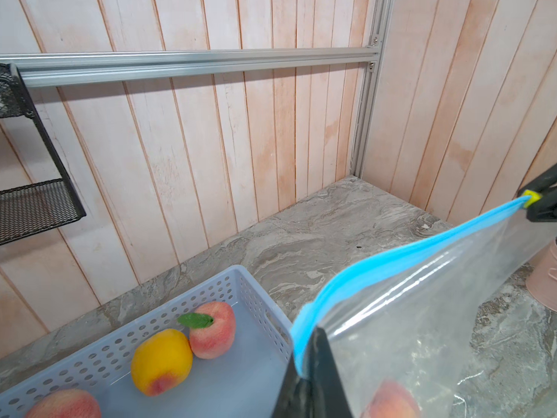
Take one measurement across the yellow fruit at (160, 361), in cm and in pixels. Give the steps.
Physical size ≈ 6.9 cm
Edges: (149, 338), (173, 386)
Apparent size = √((173 − 149)² + (386 − 338)²) = 54 px
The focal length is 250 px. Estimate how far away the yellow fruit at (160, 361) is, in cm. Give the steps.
Distance = focal length × physical size ÷ apparent size = 250 × 6.9 ÷ 54 = 31.9 cm
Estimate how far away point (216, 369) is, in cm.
38.6
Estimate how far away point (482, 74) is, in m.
0.58
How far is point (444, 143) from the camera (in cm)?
68.7
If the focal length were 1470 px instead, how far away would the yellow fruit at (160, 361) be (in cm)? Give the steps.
Distance = focal length × physical size ÷ apparent size = 1470 × 6.9 ÷ 54 = 187.8 cm
